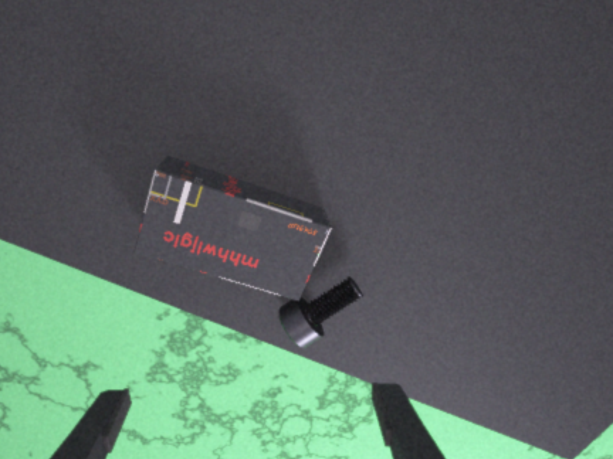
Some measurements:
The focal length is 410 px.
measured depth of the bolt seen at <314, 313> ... 0.260 m
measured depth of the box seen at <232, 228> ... 0.221 m
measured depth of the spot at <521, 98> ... 0.242 m
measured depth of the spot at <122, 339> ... 0.281 m
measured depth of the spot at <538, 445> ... 0.359 m
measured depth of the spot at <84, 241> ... 0.248 m
